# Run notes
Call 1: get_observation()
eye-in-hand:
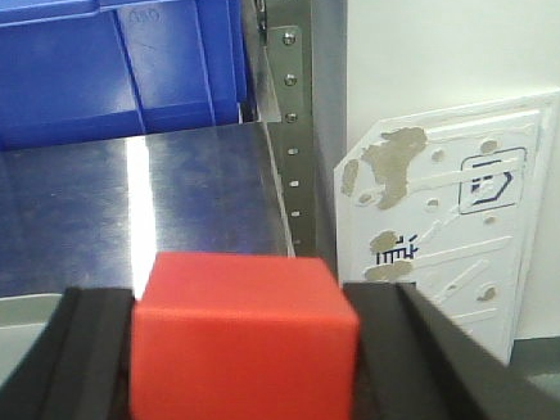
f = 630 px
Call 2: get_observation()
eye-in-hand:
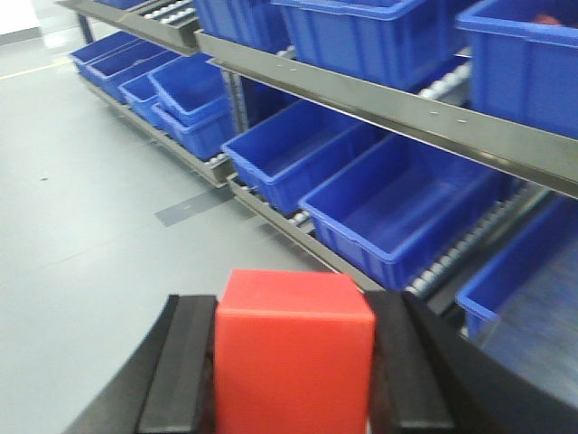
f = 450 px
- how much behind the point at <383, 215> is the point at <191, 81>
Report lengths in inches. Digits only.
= 27.6
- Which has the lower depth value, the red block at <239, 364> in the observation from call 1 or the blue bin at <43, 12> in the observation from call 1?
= red block
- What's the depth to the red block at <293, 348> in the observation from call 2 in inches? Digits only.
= 3.7
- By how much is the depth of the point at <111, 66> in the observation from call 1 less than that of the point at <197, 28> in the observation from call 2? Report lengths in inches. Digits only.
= 41.6
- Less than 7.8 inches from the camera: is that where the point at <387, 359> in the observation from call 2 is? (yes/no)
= Yes.
